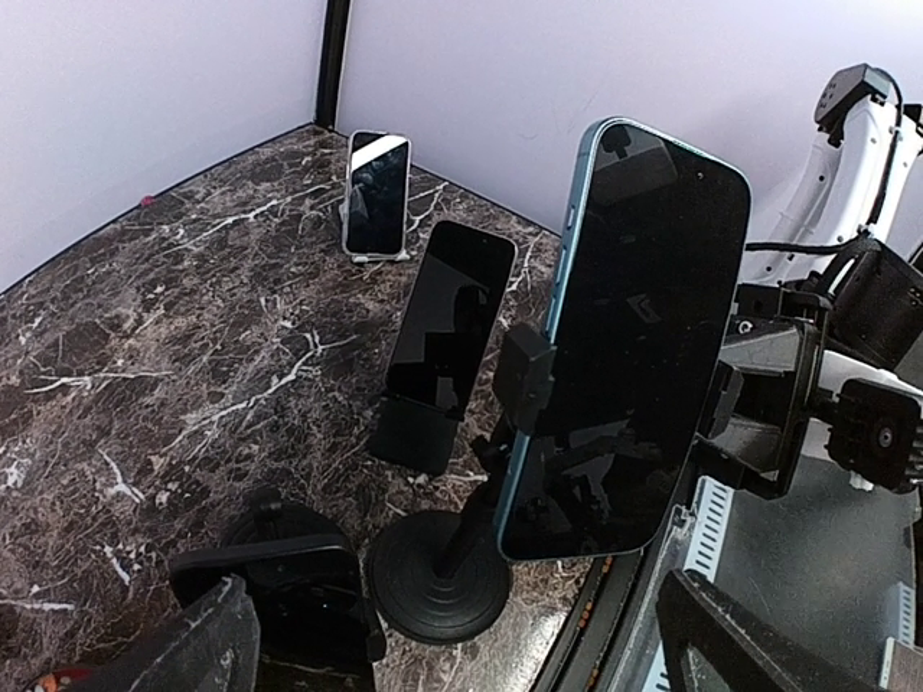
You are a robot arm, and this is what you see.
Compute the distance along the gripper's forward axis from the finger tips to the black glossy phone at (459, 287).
about 0.307 meters
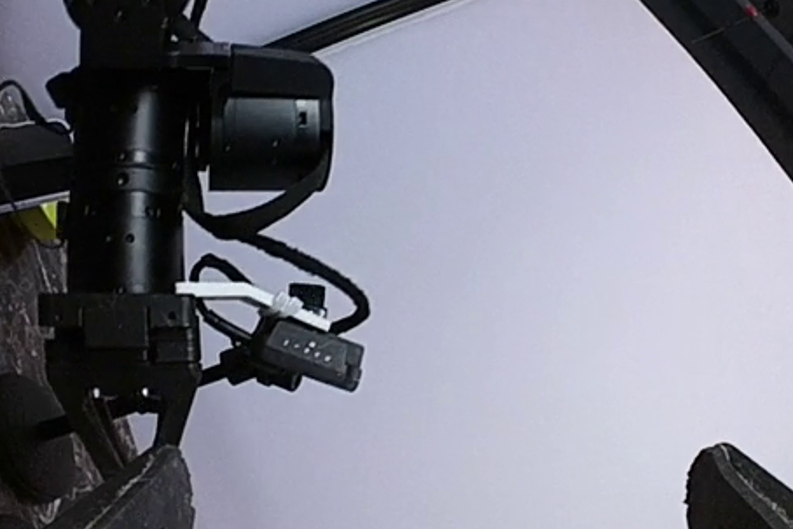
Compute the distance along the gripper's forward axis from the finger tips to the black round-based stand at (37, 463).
about 0.168 meters
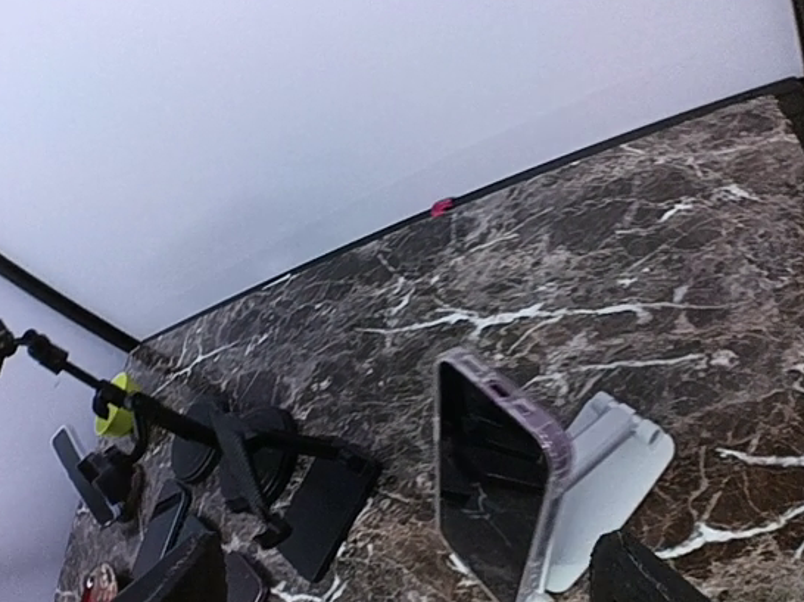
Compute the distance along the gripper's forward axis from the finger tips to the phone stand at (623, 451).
about 0.129 meters
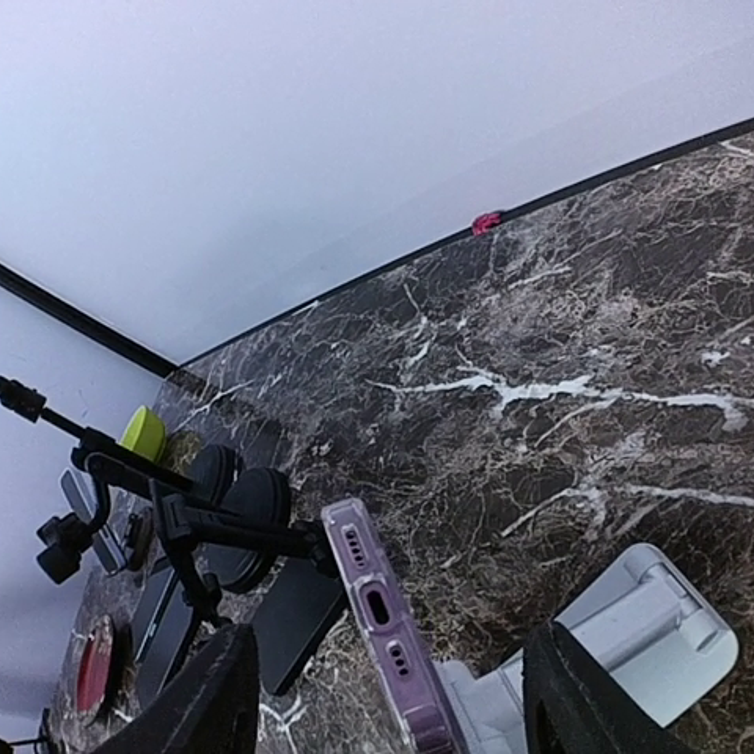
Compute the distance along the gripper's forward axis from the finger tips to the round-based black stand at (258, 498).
about 0.279 meters
